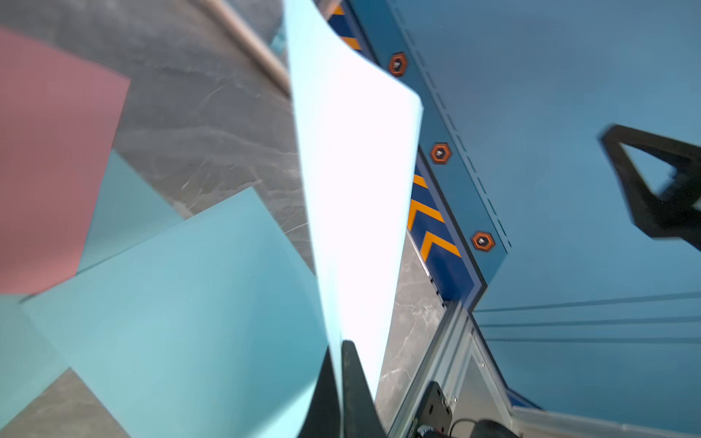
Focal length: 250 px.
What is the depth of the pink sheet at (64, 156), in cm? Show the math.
Actual size ≈ 20.7 cm
Opposite edges: (64, 53), (64, 280)
Size in pixels = 280 - 53 = 227 px
Distance = focal length × actual size / size in pixels = 250 × 20.7 / 227 = 22.8 cm
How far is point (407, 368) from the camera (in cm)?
40.8
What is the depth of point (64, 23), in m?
0.25
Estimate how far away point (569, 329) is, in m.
0.48
